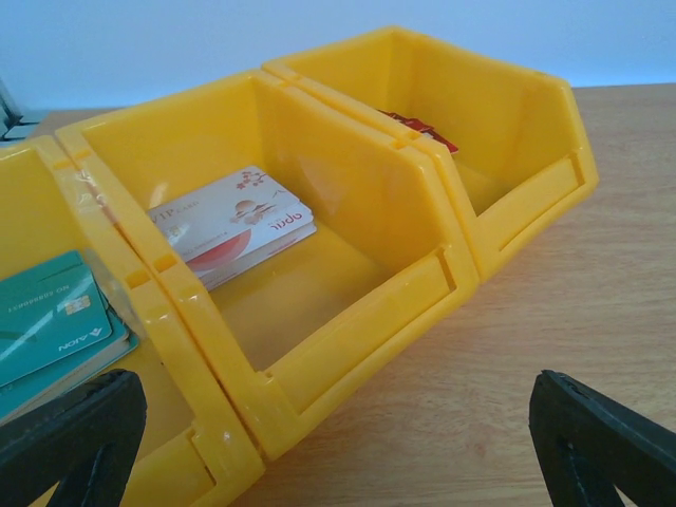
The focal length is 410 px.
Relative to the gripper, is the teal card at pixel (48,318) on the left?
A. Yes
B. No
A.
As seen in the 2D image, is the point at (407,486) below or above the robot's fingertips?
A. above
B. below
B.
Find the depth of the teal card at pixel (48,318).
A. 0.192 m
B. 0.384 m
A.
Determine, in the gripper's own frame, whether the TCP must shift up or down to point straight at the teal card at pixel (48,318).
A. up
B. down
B.
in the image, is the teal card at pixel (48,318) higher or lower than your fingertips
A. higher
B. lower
A.
